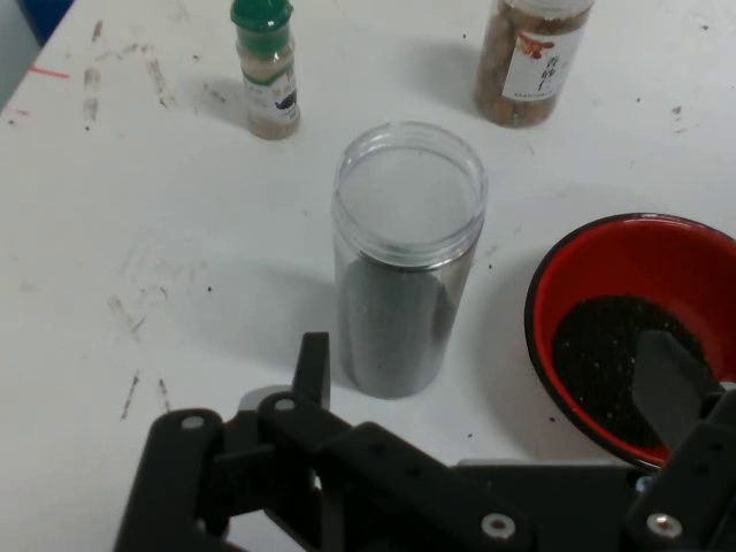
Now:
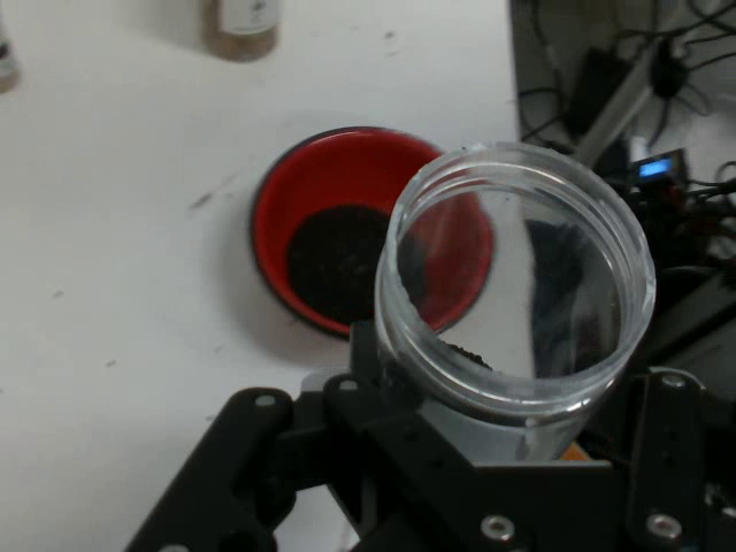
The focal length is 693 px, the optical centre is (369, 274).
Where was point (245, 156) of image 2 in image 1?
[511, 228]
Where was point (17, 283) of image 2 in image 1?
[277, 333]
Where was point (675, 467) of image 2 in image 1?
on the gripper
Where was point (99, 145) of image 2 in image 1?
[366, 202]
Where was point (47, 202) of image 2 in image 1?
[312, 255]
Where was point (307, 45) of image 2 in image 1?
[585, 115]
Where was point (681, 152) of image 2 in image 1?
out of view
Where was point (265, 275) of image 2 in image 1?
[544, 368]
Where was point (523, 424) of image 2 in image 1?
out of view
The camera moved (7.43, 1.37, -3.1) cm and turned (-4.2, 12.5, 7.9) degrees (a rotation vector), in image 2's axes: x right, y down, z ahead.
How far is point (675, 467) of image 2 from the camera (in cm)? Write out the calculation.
Same point in image 1: it moves with the camera, so can't triangulate
Depth by eye ≈ 11.2 cm
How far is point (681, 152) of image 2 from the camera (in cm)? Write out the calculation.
Same point in image 1: out of view, so can't triangulate
Depth by eye ≈ 84.1 cm
